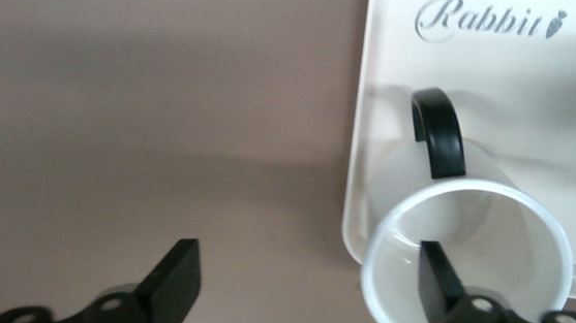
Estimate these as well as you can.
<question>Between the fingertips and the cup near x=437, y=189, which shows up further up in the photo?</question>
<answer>The cup near x=437, y=189.</answer>
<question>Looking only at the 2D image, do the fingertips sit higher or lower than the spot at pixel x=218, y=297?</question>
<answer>Higher.</answer>
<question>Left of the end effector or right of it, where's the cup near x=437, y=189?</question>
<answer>Right.</answer>
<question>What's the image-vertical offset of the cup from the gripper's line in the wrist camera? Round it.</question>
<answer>Up by 3 cm.</answer>
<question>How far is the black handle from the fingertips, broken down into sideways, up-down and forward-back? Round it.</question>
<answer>Right by 6 cm, then up by 6 cm, then forward by 2 cm.</answer>
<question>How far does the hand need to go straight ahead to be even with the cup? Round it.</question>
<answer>Approximately 1 cm.</answer>
